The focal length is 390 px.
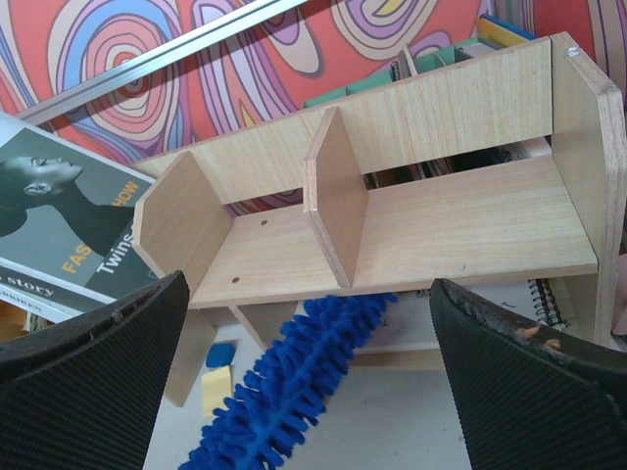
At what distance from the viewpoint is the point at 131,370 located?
4.09 inches

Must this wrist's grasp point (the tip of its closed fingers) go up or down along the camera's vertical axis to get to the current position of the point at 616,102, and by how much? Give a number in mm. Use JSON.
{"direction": "up", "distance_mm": 95}

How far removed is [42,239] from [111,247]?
6.1cm

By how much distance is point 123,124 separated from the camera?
0.745m

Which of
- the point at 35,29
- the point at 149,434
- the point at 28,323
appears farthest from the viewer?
the point at 28,323

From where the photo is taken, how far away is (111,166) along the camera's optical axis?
46.1 cm

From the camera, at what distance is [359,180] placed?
405mm

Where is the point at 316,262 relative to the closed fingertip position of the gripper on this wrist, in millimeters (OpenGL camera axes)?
(6, -6, -233)

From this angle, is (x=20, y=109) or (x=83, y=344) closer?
(x=83, y=344)

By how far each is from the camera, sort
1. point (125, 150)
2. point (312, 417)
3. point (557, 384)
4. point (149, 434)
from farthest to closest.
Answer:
point (125, 150), point (312, 417), point (149, 434), point (557, 384)

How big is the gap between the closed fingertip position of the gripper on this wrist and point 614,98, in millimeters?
209

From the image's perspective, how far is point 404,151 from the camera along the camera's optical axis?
389 mm

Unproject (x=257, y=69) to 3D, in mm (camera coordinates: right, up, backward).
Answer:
(-98, 303, -688)

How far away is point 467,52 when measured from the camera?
1.888 feet

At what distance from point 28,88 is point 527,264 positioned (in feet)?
2.771

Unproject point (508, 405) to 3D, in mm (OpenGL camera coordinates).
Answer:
(47, -40, -91)

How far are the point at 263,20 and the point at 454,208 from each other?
43.8cm

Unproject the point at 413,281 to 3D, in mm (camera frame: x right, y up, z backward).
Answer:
(83, -35, -318)

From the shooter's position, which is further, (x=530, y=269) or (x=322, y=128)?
(x=322, y=128)

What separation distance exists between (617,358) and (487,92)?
0.313 metres

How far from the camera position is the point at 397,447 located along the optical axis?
0.466 metres

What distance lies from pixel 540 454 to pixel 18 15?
87.2cm

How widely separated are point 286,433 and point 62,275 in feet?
0.847

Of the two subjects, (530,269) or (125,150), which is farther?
(125,150)

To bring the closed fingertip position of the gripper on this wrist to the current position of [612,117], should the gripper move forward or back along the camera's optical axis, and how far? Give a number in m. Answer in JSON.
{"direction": "forward", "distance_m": 0.069}

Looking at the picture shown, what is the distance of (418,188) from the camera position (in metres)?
0.408

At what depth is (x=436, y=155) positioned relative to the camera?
15.16 inches
